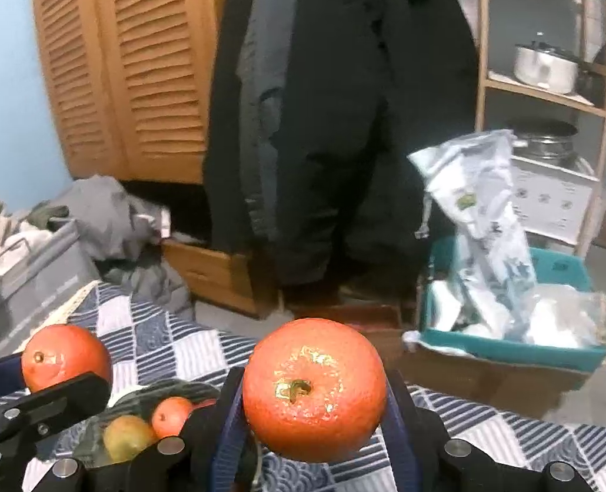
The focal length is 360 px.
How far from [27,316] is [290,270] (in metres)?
0.53

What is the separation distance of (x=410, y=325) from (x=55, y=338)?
2.460 ft

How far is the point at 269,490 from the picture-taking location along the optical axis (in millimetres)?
318

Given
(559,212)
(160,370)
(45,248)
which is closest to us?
(160,370)

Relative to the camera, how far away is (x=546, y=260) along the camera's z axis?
0.65 meters

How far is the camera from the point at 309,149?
56.0cm

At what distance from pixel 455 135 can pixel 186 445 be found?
2.221 ft

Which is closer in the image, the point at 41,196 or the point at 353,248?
the point at 353,248

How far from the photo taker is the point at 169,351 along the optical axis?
505 millimetres

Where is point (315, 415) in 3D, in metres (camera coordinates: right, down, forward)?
(0.003, 0.042, 0.084)

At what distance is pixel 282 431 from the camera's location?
8.5 cm

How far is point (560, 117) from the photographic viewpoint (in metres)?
0.77

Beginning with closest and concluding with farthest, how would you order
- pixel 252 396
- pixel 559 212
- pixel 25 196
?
pixel 252 396 < pixel 559 212 < pixel 25 196

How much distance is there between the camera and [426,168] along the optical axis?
0.51m

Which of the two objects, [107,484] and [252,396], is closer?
[107,484]

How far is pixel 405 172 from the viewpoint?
594 mm

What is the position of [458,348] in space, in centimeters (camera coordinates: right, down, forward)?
(24.7, 15.8, 52.1)

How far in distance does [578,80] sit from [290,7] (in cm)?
68.7

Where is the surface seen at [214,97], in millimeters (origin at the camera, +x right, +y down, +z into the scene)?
(-172, -293, 656)

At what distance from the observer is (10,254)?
0.53 m

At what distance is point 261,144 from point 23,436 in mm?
594

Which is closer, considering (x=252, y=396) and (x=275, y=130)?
(x=252, y=396)

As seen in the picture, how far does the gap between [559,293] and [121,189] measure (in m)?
1.04
